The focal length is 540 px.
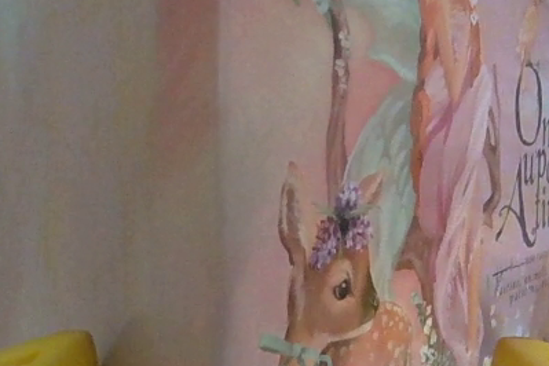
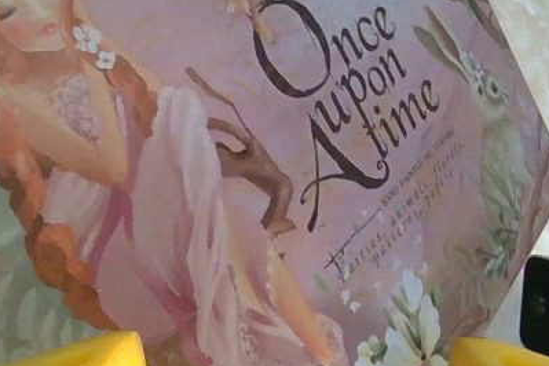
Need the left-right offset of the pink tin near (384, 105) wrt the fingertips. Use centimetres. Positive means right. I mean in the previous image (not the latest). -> +1.7
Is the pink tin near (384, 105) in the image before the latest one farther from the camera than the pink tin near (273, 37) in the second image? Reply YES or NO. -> NO
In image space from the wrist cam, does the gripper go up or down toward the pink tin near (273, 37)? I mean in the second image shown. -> up
